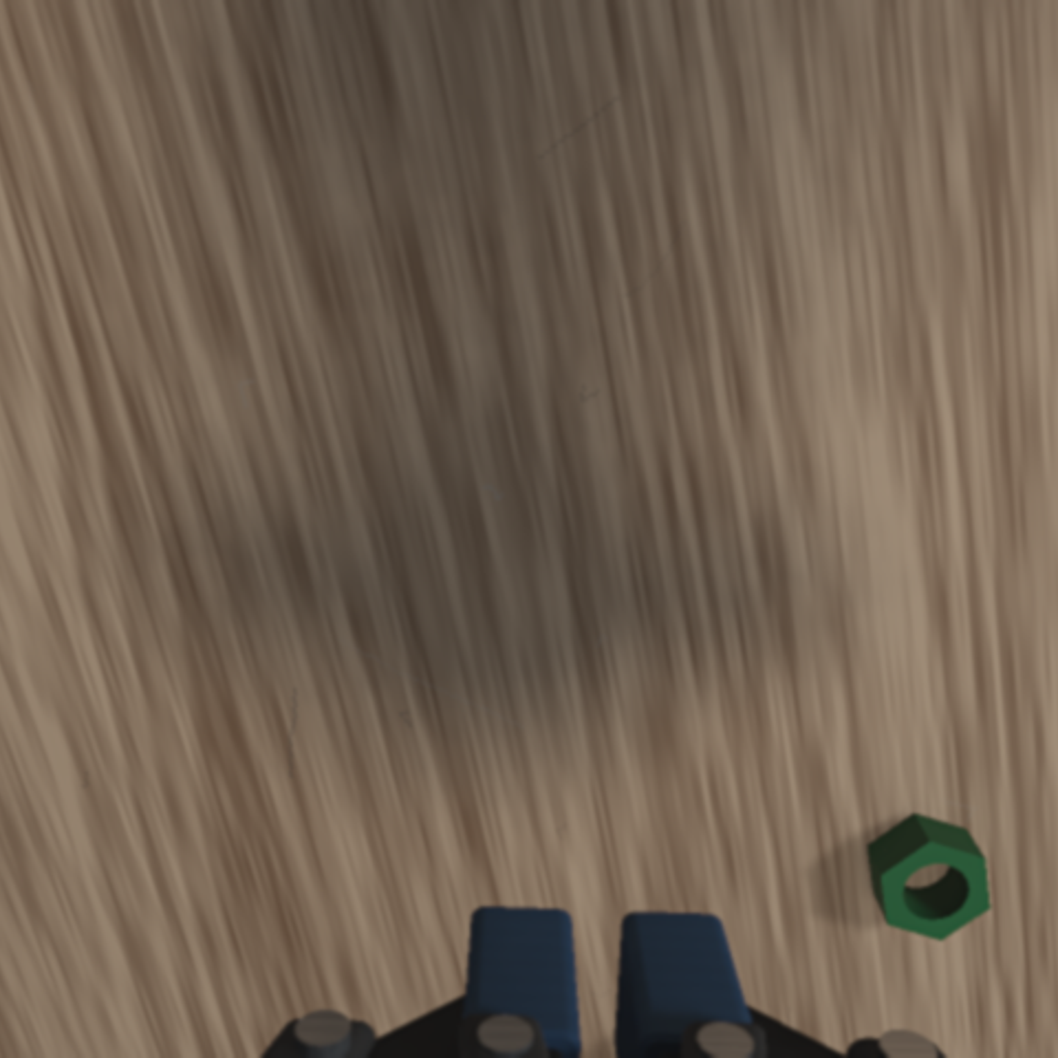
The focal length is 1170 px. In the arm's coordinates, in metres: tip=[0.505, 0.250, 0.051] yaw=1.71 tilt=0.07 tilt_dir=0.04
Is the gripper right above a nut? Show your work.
Nut: pixel (937, 898)
Spot straight below the gripper: (566, 613)
Gap right in the picture ~ 0.073 m
Gap up in the picture ~ -0.055 m
Picture right, in the arm's axes = (cos(yaw), sin(yaw)) = (cos(1.71), sin(1.71)) = (-0.139, 0.990)
Picture up, in the arm's axes = (-sin(yaw), cos(yaw)) = (-0.990, -0.139)
Move = gap right * picture right + gap up * picture up = 0.073 * (-0.139, 0.990) + (-0.055) * (-0.990, -0.139) = (0.044, 0.080) m
New position = tip + move = (0.505, 0.250) + (0.044, 0.080) = (0.549, 0.330) m
Length of the move = sqrt(0.044**2 + 0.080**2) = 0.091 m
Lined up (within 0.02 m)? 0.091 >= 0.02, so no
